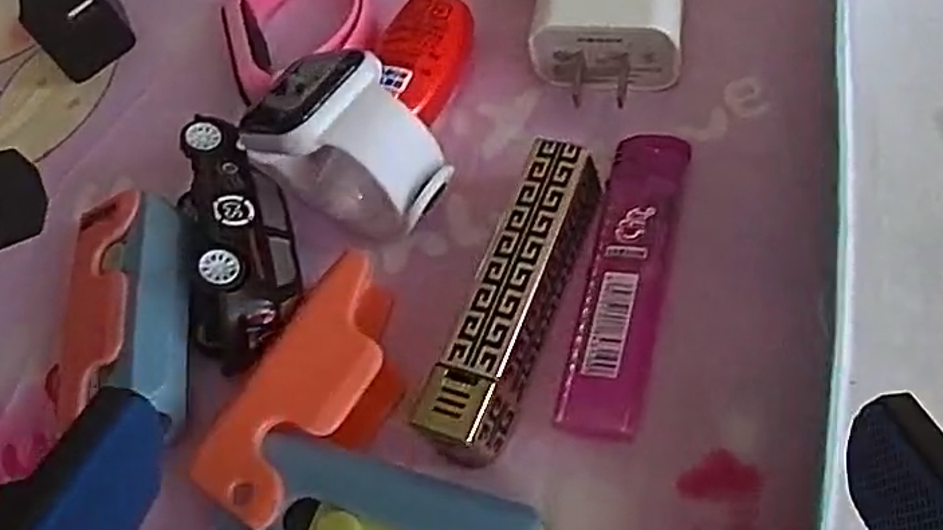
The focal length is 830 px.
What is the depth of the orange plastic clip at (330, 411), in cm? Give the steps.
Real span ≈ 3.2 cm
Edge pixels: (262, 357), (369, 442)
Span in pixels = sqrt((369 - 262)^2 + (442 - 357)^2) = 137 px
Distance = focal length * real span / span in pixels = 830 * 3.2 / 137 = 19.4 cm
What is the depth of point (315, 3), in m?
0.280
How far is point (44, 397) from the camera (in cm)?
20.6
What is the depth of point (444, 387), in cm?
17.5
